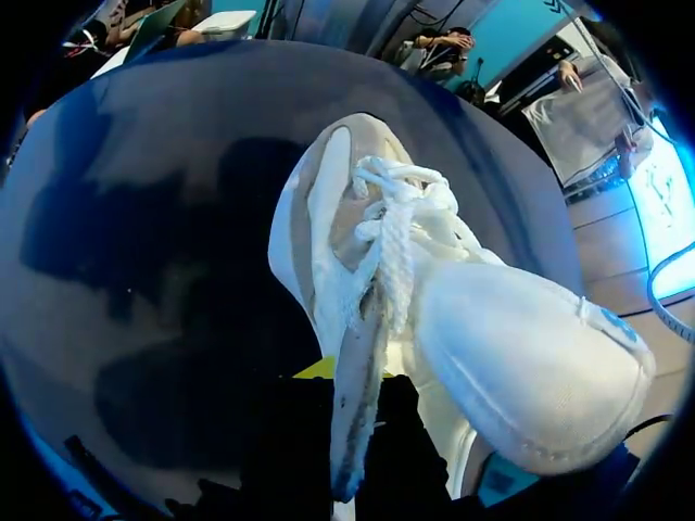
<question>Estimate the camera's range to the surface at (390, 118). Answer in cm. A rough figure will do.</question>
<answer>24 cm</answer>
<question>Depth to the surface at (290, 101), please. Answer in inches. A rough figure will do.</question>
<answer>8 in</answer>
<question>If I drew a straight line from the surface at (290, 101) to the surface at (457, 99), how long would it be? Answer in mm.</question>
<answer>356 mm</answer>
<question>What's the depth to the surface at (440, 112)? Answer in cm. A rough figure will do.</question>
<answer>29 cm</answer>
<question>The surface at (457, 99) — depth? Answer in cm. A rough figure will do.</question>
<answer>33 cm</answer>
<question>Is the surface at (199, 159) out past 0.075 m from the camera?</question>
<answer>yes</answer>
